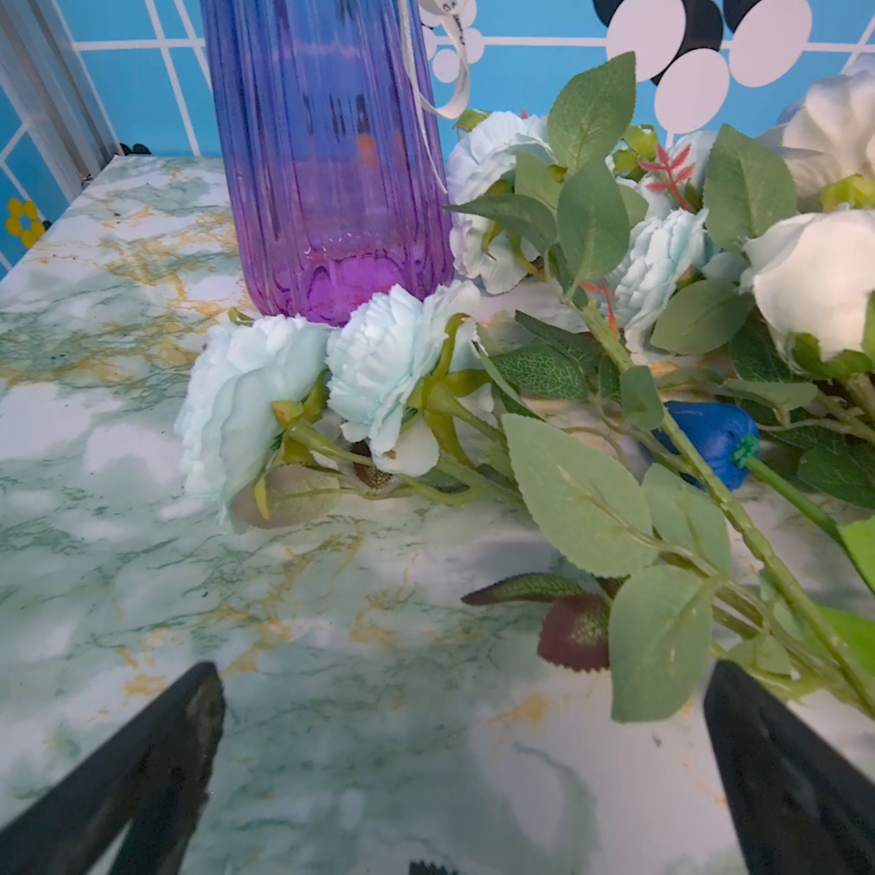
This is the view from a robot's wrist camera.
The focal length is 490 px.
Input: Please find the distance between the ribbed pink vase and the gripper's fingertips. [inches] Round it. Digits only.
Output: 8
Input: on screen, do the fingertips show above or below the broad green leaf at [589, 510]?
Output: below
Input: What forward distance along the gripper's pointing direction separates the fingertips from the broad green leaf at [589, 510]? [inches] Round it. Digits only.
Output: 2
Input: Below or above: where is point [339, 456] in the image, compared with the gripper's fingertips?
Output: above
